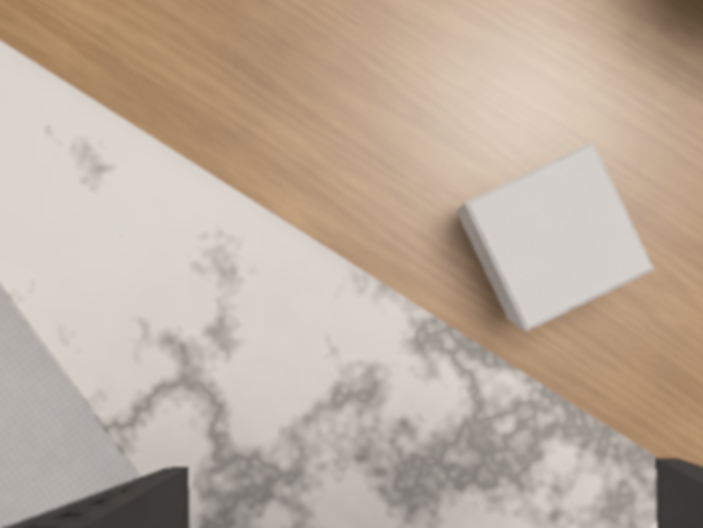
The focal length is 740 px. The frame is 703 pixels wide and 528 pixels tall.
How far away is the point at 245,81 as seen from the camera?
240 millimetres

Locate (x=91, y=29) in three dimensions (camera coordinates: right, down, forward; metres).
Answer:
(-0.082, -0.075, 0.243)

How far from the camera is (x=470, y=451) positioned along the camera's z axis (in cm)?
23.8

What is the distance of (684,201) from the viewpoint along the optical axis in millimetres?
230

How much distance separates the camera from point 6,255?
24.8 centimetres

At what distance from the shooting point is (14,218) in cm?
24.8

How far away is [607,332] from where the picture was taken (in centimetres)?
23.2

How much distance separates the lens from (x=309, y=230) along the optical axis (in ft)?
0.79

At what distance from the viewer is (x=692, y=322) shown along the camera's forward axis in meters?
0.23

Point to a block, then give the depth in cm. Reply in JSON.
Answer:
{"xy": [555, 237], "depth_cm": 19.5}
